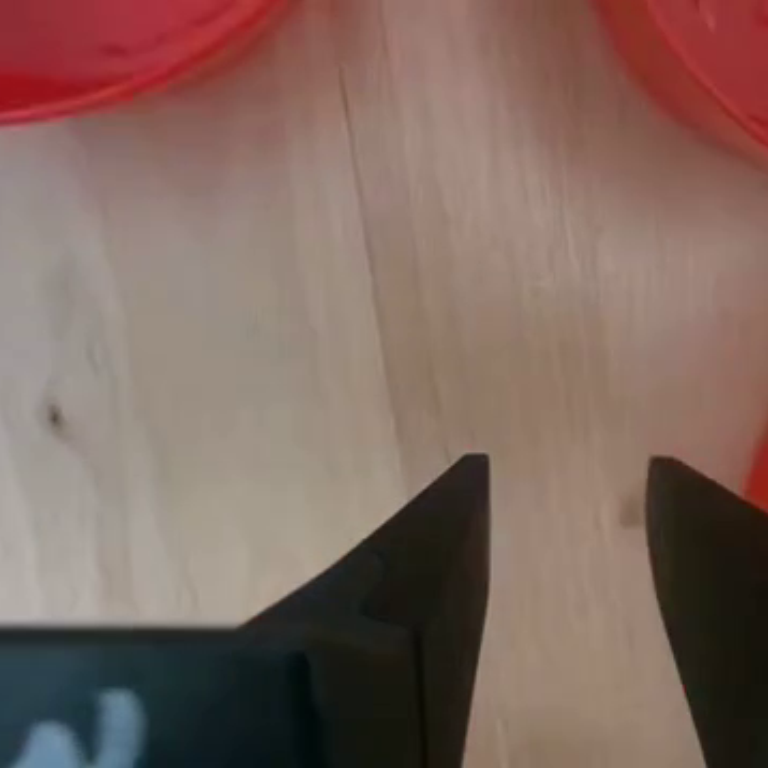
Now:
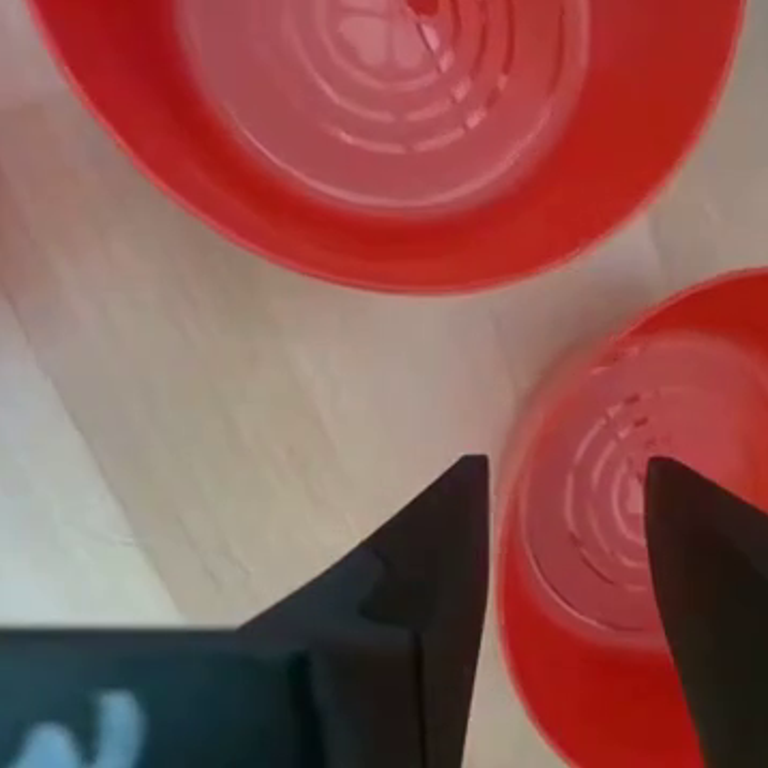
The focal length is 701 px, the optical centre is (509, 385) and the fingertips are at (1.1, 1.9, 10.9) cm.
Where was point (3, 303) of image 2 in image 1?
[339, 113]
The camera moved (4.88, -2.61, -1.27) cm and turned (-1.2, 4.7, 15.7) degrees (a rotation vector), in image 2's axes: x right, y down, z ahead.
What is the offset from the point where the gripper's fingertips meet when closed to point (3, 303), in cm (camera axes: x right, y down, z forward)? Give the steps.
Match in image 1: (339, 113)
Lens distortion: small
With the camera's turn undone = (339, 113) rotated by (1.2, -4.7, -15.7) degrees = (203, 155)
Parallax in x = 203 - 3 = 200 px
Pixels from centre = 203 - 509 = -306 px
Depth = (focal length * move right - pixels from centre * move ahead) / parallax = (701 * 4.88 - (-306) * (-1.27)) / 200 = (3420.88 - 388.62) / 200 = 3032.26 / 200 = 15.2 cm
Right of the camera = (x - centre x) * depth / focal length = (3 - 509) * 15.2 / 701 = -11.0 cm
Down from the camera = (y - centre y) * depth / focal length = (303 - 385) * 15.2 / 701 = -1.8 cm
From the fingertips = (right, down, depth) - fingertips = (-11.0, -1.8, 15.2) - (1.1, 1.9, 10.9) = (-12.1, -3.7, 4.3) cm
Between the fingers? no
